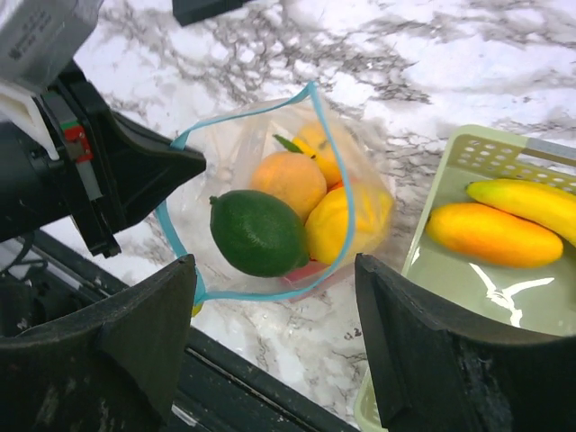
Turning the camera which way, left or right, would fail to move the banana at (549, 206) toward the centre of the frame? left
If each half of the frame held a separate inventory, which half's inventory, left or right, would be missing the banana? left
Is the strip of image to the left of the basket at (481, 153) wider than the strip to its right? yes
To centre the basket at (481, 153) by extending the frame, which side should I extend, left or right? right
